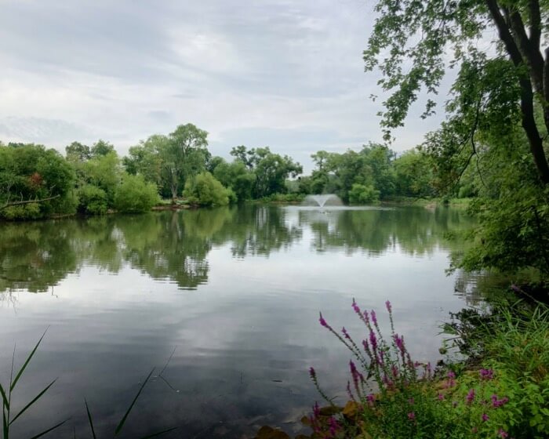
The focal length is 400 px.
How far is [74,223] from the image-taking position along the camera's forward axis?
30.6m

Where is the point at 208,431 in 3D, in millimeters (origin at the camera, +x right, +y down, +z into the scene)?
(-683, 2186, 4145)

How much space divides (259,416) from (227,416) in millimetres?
353

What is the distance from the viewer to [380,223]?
31125mm

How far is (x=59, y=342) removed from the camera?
6.57 m

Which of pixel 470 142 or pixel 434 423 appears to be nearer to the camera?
pixel 434 423

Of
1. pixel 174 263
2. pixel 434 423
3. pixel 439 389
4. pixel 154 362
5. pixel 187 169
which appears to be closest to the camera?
pixel 434 423

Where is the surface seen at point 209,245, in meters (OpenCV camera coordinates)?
(-2.94, 1.20, 18.30)

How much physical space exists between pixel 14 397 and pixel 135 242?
15.1 m

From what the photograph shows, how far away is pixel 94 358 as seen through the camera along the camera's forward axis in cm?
595

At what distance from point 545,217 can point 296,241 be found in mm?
13893

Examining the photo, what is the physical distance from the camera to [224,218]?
37.2m

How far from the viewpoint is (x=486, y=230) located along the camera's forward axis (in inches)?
294

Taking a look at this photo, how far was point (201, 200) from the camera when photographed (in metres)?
60.8

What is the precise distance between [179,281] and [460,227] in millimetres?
20775

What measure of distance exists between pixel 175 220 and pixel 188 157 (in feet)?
92.3

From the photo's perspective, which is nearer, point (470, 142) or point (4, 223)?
point (470, 142)

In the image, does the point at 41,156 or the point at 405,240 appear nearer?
the point at 405,240

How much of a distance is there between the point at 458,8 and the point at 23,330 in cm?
986

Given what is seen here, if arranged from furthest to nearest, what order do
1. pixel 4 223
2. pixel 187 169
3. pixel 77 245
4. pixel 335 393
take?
pixel 187 169 > pixel 4 223 > pixel 77 245 > pixel 335 393

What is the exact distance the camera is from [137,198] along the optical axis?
43.9 meters

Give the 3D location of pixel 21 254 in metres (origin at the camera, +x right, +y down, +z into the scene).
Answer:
(-9.76, 1.35, 15.52)

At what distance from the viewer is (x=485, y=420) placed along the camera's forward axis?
2457 mm
